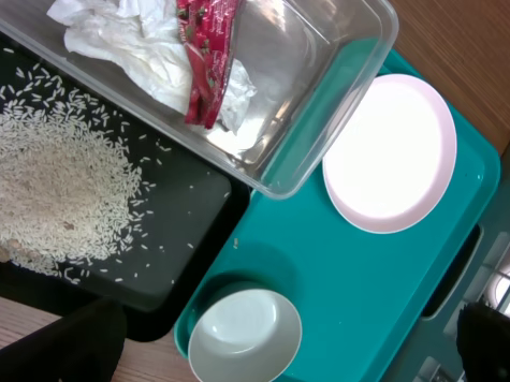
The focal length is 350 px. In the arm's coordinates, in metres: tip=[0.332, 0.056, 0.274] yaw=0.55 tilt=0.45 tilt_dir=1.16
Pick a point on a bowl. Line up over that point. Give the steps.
Bowl: pixel (245, 340)
Where the gripper would land: (190, 171)
Offset right in the image ≈ 0.051 m
Offset up in the image ≈ -0.204 m
Image right, in the arm's axes = (cos(yaw), sin(yaw)) = (cos(0.55), sin(0.55)) = (0.853, 0.523)
Image up, in the arm's axes = (-sin(yaw), cos(yaw)) = (-0.523, 0.853)
Move = offset right × image right + offset up × image up = 0.051 × (0.853, 0.523) + (-0.204) × (-0.523, 0.853) = (0.150, -0.147) m
Target = tip + move = (0.332, 0.056) + (0.150, -0.147) = (0.482, -0.091) m
Length of the move = √(0.150² + (-0.147)²) = 0.210 m
Lined up before moving (within 0.02 m)? 0.210 ≥ 0.02, so no
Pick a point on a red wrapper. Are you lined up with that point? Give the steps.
Red wrapper: pixel (207, 14)
Where the gripper would land: (190, 171)
Offset right in the image ≈ 0.016 m
Offset up in the image ≈ 0.137 m
Image right, in the arm's axes = (cos(yaw), sin(yaw)) = (cos(0.55), sin(0.55)) = (0.853, 0.523)
Image up, in the arm's axes = (-sin(yaw), cos(yaw)) = (-0.523, 0.853)
Move = offset right × image right + offset up × image up = 0.016 × (0.853, 0.523) + 0.137 × (-0.523, 0.853) = (-0.058, 0.125) m
Target = tip + move = (0.332, 0.056) + (-0.058, 0.125) = (0.274, 0.181) m
Length of the move = √((-0.058)² + 0.125²) = 0.138 m
Lined up (within 0.02 m)? 0.138 ≥ 0.02, so no
